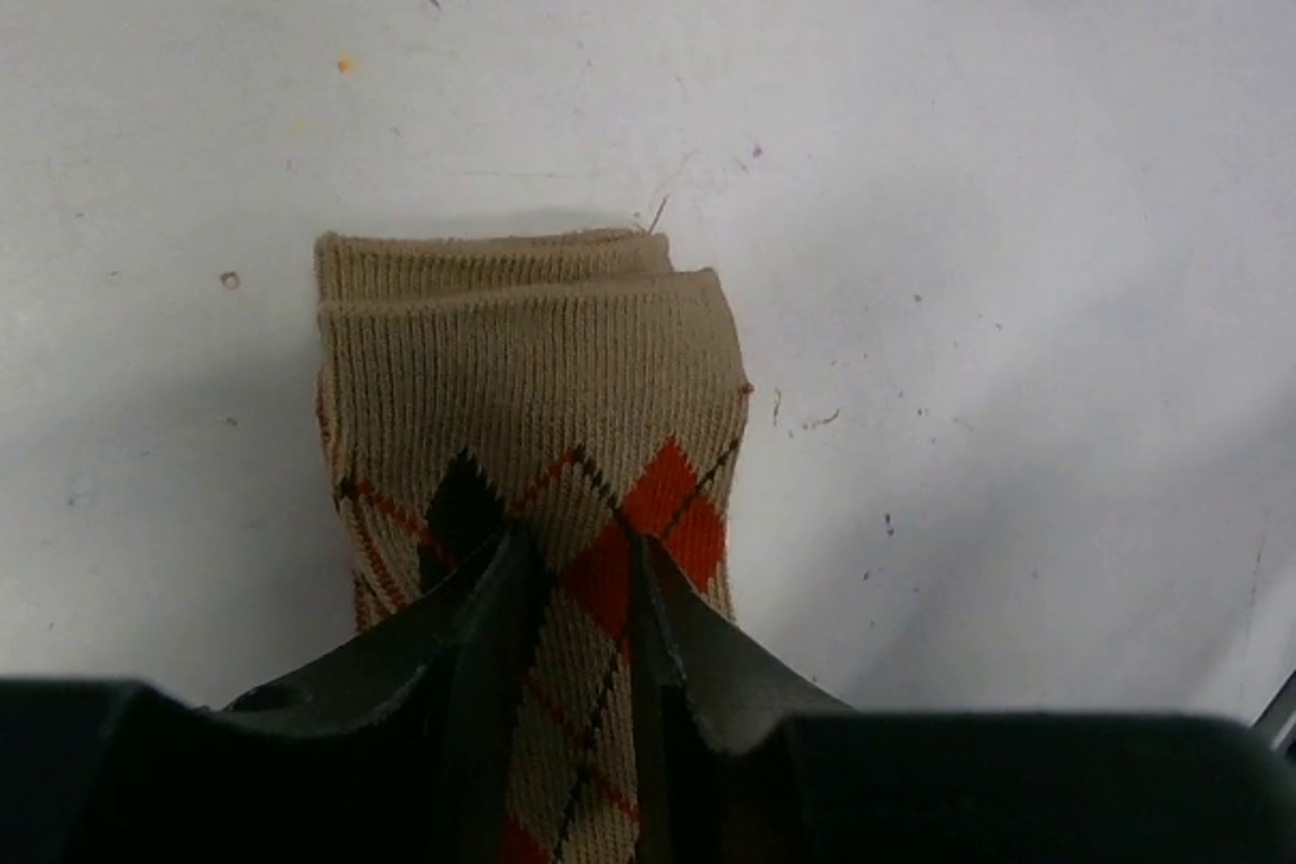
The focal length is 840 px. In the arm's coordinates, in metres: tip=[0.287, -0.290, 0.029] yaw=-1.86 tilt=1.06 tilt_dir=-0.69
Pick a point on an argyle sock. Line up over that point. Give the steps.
Argyle sock: pixel (572, 400)
Where the gripper would land: (575, 547)
Offset right in the picture ≈ -0.004 m
Offset up in the picture ≈ 0.025 m
Picture right, in the arm's axes = (cos(yaw), sin(yaw)) = (cos(-1.86), sin(-1.86)) = (-0.285, -0.958)
Picture up, in the arm's axes = (-sin(yaw), cos(yaw)) = (0.958, -0.285)
Move = offset right × picture right + offset up × picture up = -0.004 × (-0.285, -0.958) + 0.025 × (0.958, -0.285) = (0.025, -0.003) m
Target = tip + move = (0.287, -0.290) + (0.025, -0.003) = (0.312, -0.293) m
Distance to move = √(0.025² + (-0.003)²) = 0.025 m
Already lined up (within 0.02 m)? 0.025 ≥ 0.02, so no
